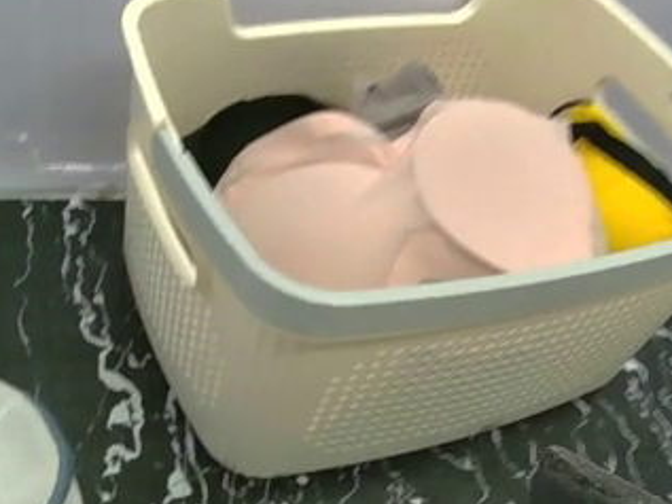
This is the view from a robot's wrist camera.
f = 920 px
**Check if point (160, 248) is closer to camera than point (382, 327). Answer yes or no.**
No

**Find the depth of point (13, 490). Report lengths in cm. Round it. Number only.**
48

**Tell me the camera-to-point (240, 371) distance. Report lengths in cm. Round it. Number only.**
49

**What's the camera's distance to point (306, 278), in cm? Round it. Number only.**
51

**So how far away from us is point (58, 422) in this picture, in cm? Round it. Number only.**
56

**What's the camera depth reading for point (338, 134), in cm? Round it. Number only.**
54

